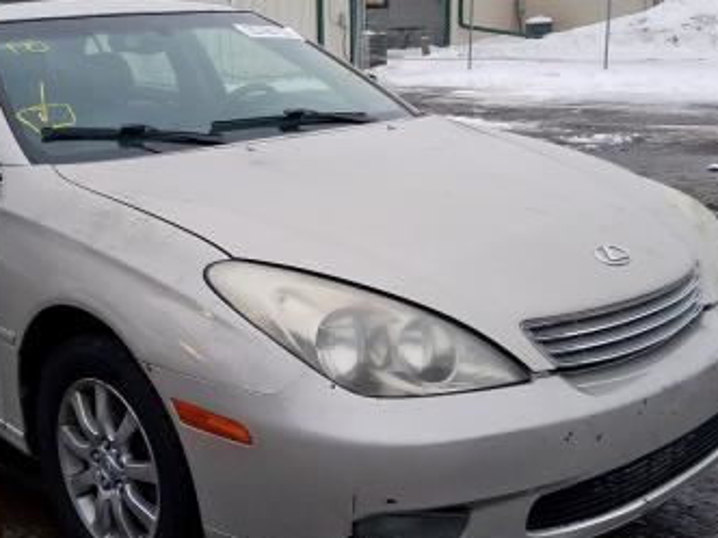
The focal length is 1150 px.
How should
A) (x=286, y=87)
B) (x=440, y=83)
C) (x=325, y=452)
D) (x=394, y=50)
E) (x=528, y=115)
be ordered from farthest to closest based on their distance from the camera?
(x=394, y=50) > (x=440, y=83) > (x=528, y=115) > (x=286, y=87) > (x=325, y=452)

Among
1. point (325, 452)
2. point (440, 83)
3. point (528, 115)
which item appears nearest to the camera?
point (325, 452)

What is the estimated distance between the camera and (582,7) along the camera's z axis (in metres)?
31.7

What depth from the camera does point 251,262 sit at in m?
2.67

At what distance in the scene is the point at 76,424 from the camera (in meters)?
3.07

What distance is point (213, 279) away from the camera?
265cm

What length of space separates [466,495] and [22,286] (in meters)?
1.38

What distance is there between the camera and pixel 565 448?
256cm

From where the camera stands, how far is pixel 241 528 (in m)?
2.61

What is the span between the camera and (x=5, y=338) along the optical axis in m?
3.21

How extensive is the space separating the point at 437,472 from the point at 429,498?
6cm

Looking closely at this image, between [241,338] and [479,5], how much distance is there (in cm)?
3053

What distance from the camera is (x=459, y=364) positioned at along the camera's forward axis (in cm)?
256

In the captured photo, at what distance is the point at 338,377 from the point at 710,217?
1.74 metres

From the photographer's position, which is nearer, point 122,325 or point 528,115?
point 122,325

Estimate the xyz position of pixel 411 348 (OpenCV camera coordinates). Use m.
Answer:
(0.11, 0.18, 2.55)

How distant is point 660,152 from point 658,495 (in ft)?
29.4

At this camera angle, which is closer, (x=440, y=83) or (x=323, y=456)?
(x=323, y=456)

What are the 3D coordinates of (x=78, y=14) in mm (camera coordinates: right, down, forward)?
(-989, -903, 3988)

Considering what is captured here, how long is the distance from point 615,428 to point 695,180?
7.53 metres

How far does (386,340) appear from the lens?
8.37 feet

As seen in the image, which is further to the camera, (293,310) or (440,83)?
(440,83)

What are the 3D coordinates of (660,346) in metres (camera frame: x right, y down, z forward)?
(0.74, 0.19, 2.90)
